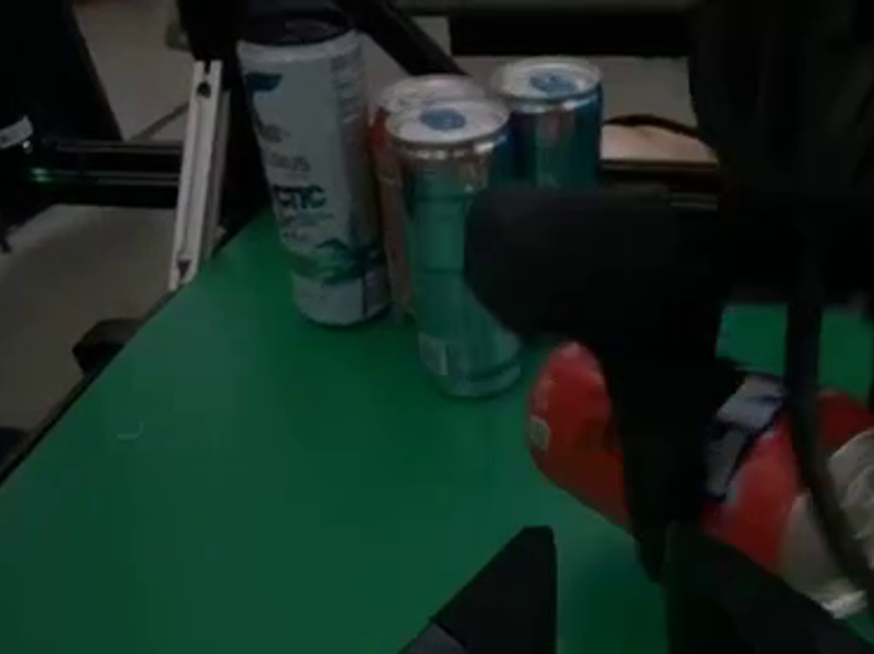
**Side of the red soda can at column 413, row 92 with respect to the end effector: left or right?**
left

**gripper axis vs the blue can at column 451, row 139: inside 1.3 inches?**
no

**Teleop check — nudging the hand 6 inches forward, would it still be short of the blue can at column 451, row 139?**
yes

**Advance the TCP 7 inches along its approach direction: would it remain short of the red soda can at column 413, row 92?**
yes

